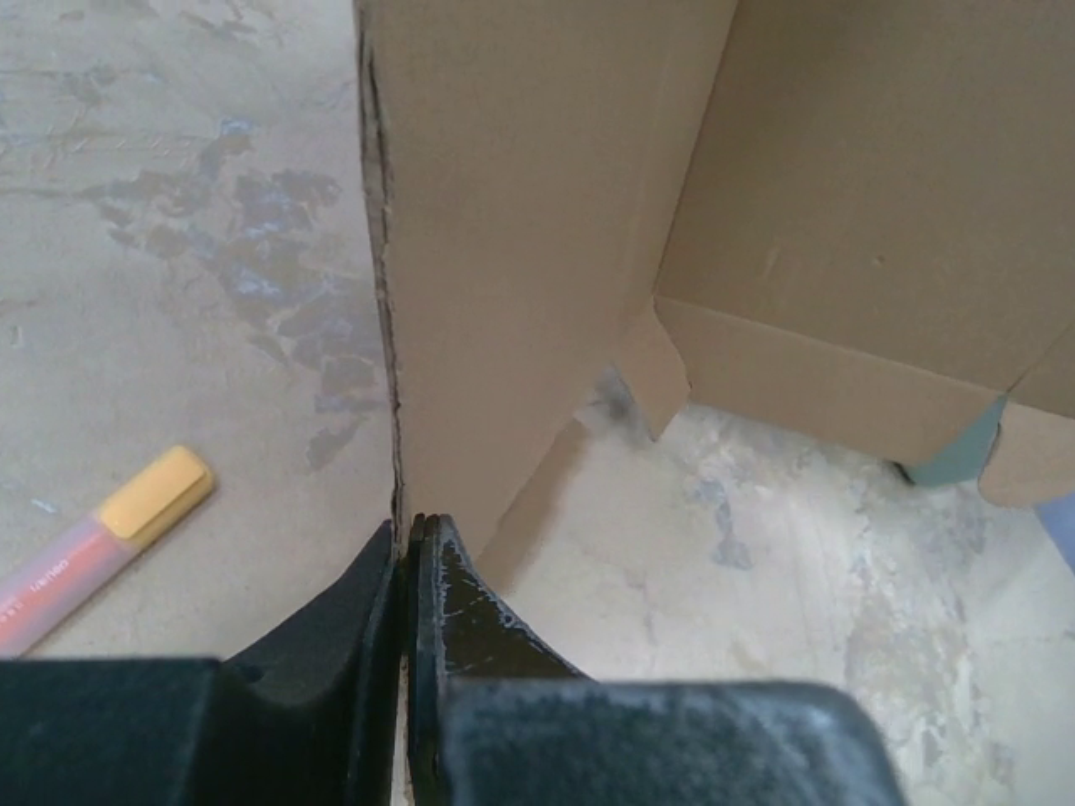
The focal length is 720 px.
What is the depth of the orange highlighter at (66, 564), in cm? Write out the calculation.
Actual size ~ 2.3 cm
Edge pixels: (51, 544), (90, 594)
Size in the image = sqrt((90 - 51)**2 + (594 - 544)**2) = 63 px
Depth = focal length * actual size / size in the image = 720 * 2.3 / 63 = 26.3 cm
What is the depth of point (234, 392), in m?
0.33
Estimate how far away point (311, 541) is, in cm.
31.2
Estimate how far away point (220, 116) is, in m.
0.39
